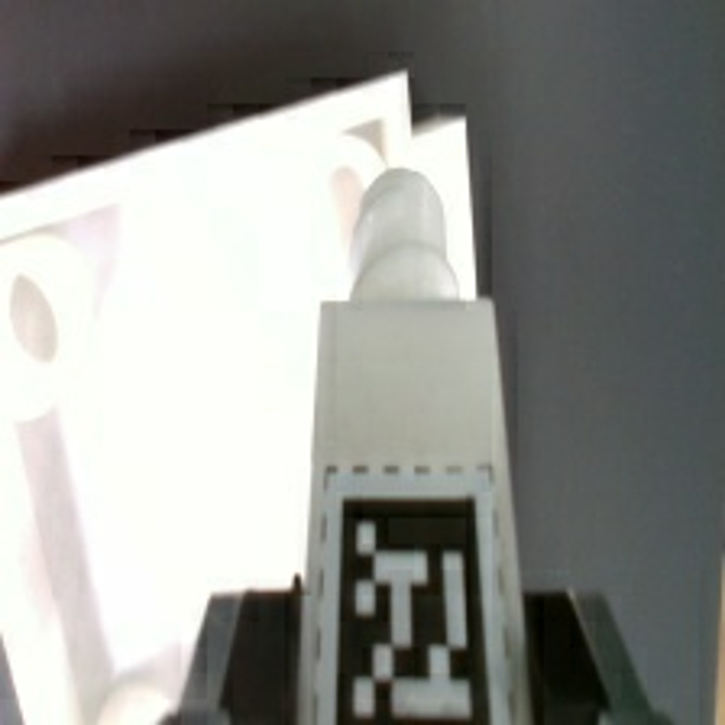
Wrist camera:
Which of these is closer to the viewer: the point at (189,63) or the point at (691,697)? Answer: The point at (189,63).
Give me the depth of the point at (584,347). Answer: 245 mm.
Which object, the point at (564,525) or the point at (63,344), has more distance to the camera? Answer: The point at (564,525).
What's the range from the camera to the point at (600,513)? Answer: 262 mm.
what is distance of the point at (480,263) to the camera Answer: 228 mm.
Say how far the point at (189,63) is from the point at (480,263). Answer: 128 mm.
